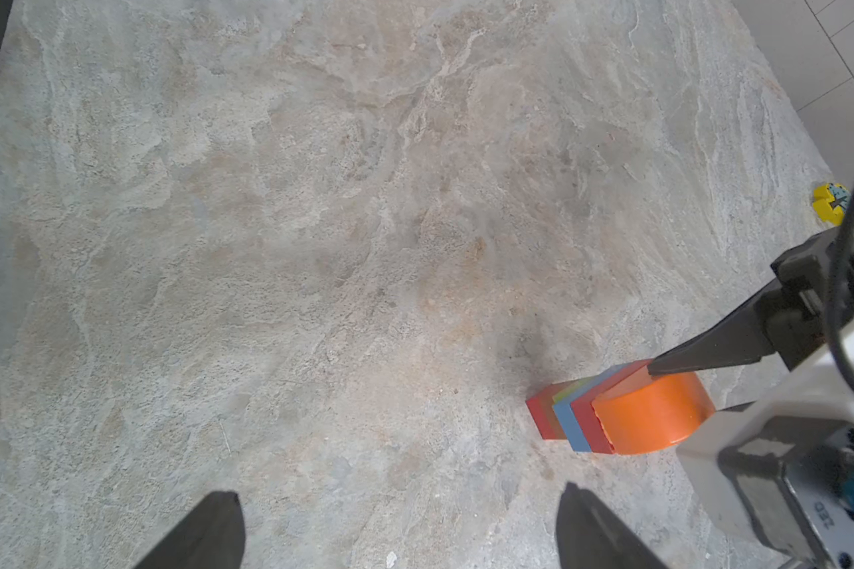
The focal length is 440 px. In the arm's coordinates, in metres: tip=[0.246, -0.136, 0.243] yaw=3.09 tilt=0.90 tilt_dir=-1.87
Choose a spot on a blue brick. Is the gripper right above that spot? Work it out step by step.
Blue brick: pixel (565, 419)
Spot straight below the gripper: (304, 469)
Offset right in the image ~ 0.171 m
Offset up in the image ~ 0.029 m
Image right, in the arm's axes = (cos(yaw), sin(yaw)) = (cos(3.09), sin(3.09)) = (-0.999, 0.052)
Image up, in the arm's axes = (-sin(yaw), cos(yaw)) = (-0.052, -0.999)
Move = offset right * image right + offset up * image up = 0.171 * (-0.999, 0.052) + 0.029 * (-0.052, -0.999) = (-0.172, -0.020) m
New position = tip + move = (0.246, -0.136) + (-0.172, -0.020) = (0.074, -0.156) m
Distance to move = sqrt((-0.172)**2 + (-0.020)**2) = 0.173 m
Lined up (within 0.02 m)? 0.173 >= 0.02, so no
